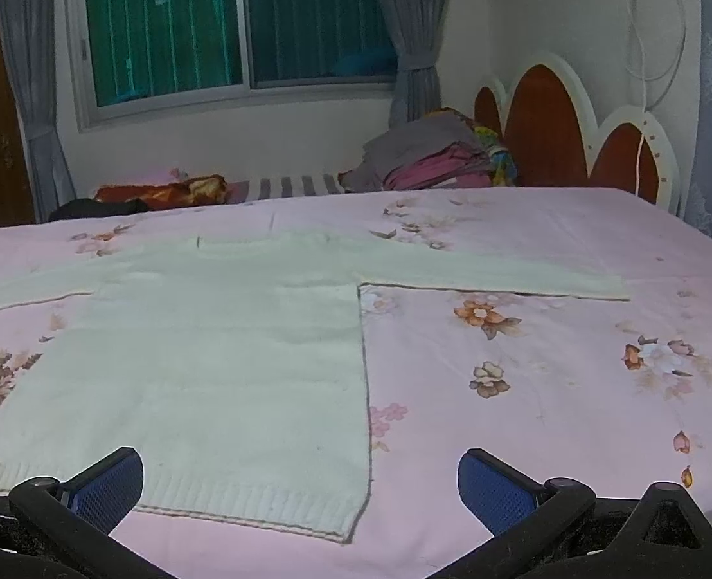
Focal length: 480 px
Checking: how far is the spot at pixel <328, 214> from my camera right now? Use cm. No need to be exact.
90 centimeters

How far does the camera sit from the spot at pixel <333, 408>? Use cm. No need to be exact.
41 centimeters

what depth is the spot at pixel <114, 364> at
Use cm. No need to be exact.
46 centimeters

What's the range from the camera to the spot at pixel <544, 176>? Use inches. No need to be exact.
67 inches

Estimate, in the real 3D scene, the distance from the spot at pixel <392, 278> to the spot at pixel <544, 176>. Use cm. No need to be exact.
132 centimeters

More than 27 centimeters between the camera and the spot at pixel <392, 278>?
yes

